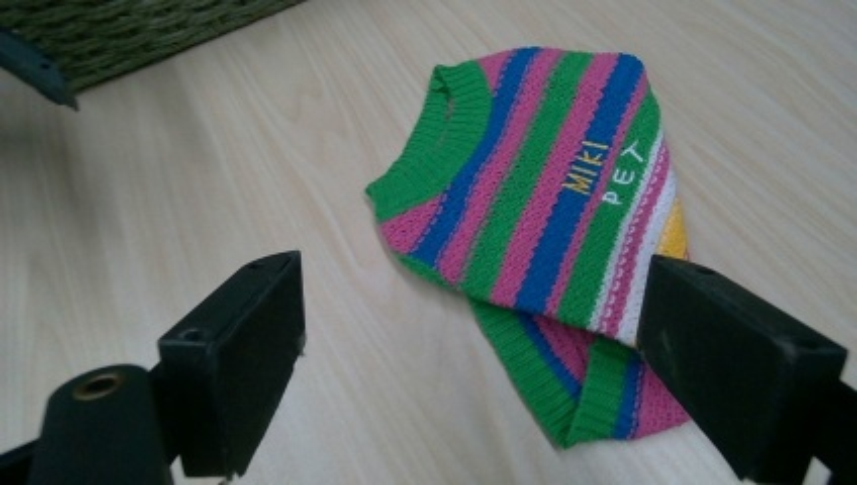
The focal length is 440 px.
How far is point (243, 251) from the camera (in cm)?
24.0
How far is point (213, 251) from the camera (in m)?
0.242
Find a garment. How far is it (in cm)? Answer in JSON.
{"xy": [528, 211], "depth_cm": 22.0}
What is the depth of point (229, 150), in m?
0.272
